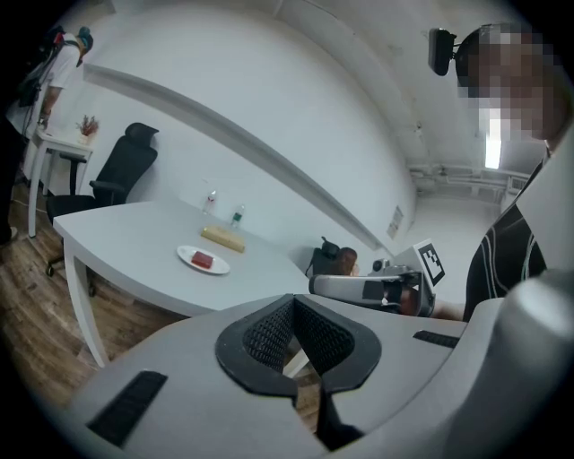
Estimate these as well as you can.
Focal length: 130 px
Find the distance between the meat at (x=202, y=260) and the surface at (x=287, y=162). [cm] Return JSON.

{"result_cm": 108.9}

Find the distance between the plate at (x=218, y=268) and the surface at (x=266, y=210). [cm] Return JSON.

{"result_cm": 93.6}

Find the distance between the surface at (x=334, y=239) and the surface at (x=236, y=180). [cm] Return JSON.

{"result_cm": 134.9}

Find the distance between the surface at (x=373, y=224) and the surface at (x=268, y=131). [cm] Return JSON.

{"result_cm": 184.0}

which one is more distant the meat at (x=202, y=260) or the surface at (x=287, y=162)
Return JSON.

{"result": "surface at (x=287, y=162)"}

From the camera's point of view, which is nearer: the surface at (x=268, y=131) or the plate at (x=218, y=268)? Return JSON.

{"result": "plate at (x=218, y=268)"}

